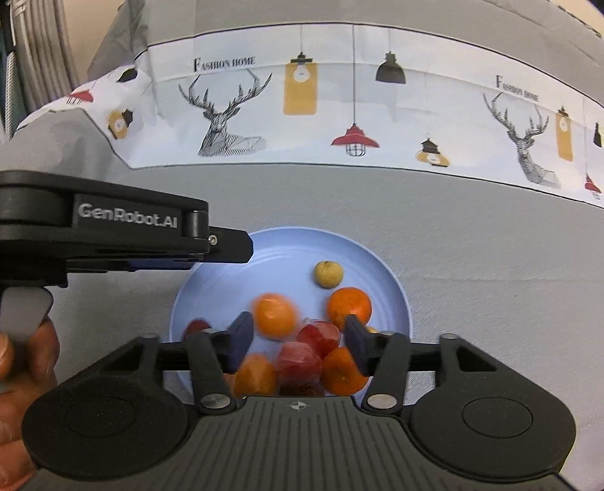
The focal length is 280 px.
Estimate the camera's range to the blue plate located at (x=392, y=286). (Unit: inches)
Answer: I'd say 9.4 inches.
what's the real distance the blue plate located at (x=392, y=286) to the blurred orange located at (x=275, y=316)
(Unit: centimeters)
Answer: About 10.5 centimeters.
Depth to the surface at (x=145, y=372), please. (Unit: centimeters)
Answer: Maybe 6.4 centimeters.
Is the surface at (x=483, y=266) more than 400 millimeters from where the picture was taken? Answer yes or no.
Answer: no
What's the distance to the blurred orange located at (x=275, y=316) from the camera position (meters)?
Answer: 0.215 meters or so.
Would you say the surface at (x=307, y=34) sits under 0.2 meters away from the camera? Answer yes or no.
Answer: no
